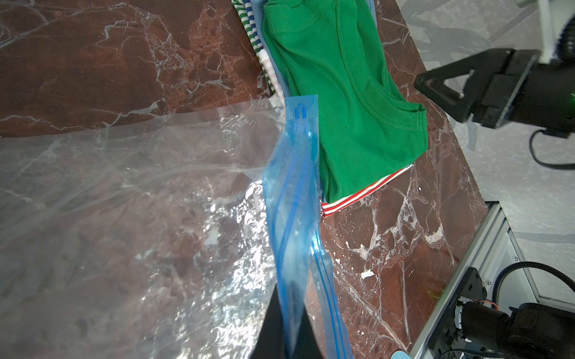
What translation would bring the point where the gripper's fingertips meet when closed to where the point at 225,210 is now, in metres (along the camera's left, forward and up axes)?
(0.072, 0.146, 0.014)

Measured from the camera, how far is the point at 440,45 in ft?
1.56

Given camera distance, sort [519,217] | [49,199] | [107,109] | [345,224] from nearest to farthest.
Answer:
[49,199] → [107,109] → [345,224] → [519,217]

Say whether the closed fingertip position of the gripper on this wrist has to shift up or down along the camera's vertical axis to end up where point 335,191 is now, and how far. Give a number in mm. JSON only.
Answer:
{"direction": "up", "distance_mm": 35}

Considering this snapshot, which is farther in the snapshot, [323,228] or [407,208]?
[407,208]

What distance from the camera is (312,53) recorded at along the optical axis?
0.824 ft

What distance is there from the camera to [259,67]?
0.28 meters

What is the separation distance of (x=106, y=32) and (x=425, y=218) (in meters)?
0.55

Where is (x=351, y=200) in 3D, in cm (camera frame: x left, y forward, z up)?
(-9.8, 30.2, -3.1)

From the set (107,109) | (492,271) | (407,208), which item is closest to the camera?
(107,109)

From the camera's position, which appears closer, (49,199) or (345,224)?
(49,199)

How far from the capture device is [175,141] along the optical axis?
0.23m

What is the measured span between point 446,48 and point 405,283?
0.50 meters

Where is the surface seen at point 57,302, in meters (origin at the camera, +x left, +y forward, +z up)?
(0.197, 0.173, -0.100)

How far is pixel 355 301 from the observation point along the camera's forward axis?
0.30 meters

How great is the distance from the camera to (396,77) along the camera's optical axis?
0.42 metres

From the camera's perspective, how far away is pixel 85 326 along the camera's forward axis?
179 mm

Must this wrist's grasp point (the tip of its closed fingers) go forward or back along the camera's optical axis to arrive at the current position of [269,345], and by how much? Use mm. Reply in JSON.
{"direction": "back", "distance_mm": 34}

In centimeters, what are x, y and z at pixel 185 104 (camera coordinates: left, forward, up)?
(11.9, 23.7, 8.2)

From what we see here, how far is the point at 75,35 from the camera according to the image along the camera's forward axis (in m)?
0.20

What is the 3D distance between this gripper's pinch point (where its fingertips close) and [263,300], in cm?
17.8

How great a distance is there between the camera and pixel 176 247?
8.49 inches

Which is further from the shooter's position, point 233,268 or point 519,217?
point 519,217

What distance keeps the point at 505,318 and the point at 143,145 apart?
593 mm

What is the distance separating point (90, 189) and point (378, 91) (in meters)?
0.35

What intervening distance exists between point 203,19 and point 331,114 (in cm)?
20.2

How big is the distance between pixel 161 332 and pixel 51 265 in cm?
11.1
